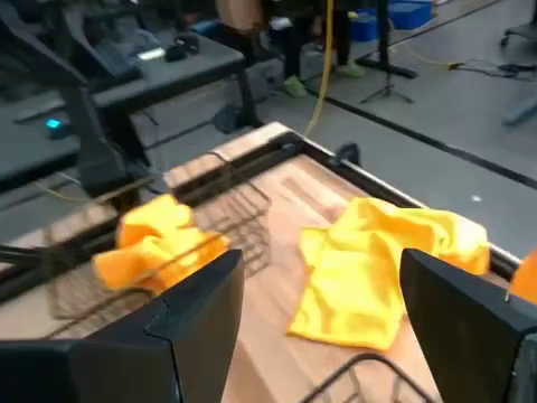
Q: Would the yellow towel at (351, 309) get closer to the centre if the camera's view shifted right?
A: yes
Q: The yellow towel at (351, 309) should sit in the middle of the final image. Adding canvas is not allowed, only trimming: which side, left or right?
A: left
